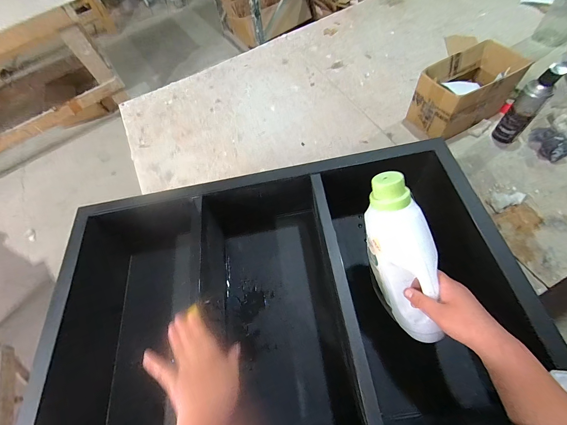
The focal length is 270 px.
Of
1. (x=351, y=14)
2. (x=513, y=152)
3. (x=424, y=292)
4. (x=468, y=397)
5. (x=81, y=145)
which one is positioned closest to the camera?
(x=424, y=292)

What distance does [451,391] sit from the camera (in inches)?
19.18

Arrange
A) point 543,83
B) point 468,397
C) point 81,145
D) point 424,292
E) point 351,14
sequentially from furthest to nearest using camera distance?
point 81,145 → point 351,14 → point 543,83 → point 468,397 → point 424,292

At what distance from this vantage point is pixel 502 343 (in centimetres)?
33.1

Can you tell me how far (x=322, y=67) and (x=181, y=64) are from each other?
6.392 feet

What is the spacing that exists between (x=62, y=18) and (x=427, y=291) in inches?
85.09

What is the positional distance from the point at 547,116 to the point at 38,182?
8.970 feet

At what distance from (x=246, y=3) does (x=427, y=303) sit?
7.336 ft

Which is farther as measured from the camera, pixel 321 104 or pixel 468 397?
pixel 321 104

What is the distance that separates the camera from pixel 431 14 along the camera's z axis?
3.335 ft

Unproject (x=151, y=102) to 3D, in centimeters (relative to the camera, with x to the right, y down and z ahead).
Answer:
(-49.5, -41.5, 101.0)

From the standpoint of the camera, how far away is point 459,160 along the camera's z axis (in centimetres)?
73.5

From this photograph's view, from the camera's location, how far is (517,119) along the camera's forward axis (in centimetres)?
64.4

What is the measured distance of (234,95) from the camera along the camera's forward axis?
0.982 meters

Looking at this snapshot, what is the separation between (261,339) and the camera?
22.78 inches

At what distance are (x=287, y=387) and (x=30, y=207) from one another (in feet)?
7.135

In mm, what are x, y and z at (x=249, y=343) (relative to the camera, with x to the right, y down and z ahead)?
(-73, 282, 575)

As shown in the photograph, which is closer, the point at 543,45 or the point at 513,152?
the point at 513,152

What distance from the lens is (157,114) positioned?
980mm

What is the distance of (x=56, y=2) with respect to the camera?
1.411 metres

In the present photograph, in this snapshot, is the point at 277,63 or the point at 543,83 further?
the point at 277,63

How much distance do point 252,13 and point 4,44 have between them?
140.8 centimetres

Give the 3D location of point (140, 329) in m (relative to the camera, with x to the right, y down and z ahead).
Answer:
(-0.344, 0.280, 0.644)
